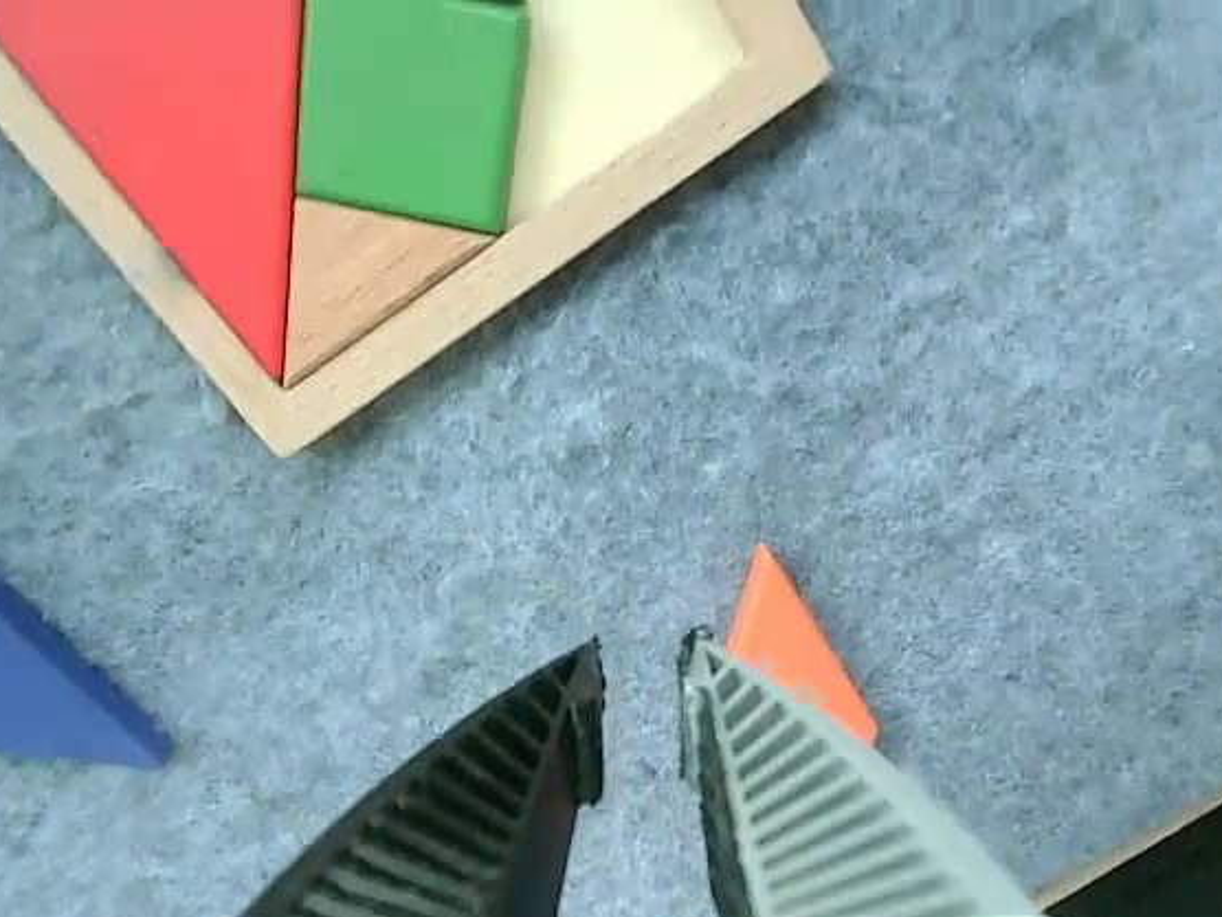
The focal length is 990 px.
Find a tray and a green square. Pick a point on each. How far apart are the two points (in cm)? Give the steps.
Tray: pixel (614, 203), depth ≈ 17.1 cm
Green square: pixel (409, 113), depth ≈ 16.5 cm
Gap in the image plane ≈ 3.6 cm
Depth gap = 17.1 − 16.5 = 0.6 cm
Total distance = √(gap in the image plane² + depth gap²) = √(3.6² + 0.6²) = 3.6 cm
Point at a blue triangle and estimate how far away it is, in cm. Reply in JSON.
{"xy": [29, 685], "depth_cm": 20.7}
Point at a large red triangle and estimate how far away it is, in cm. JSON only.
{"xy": [183, 155], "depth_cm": 16.8}
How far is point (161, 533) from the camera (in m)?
0.204
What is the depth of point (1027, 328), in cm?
18.4
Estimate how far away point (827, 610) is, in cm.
20.6
